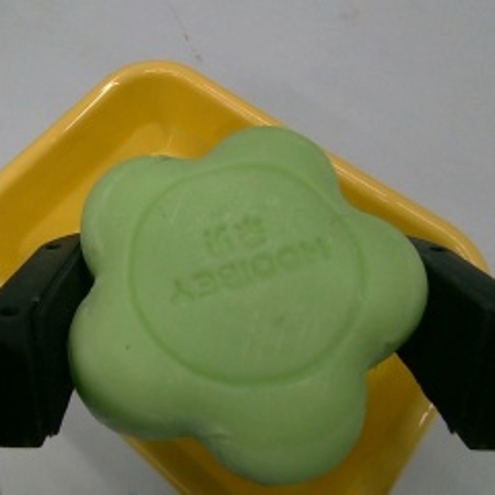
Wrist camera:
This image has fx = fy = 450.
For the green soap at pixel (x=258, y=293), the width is 54 mm.
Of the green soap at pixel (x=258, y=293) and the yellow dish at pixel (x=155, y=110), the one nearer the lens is the green soap.
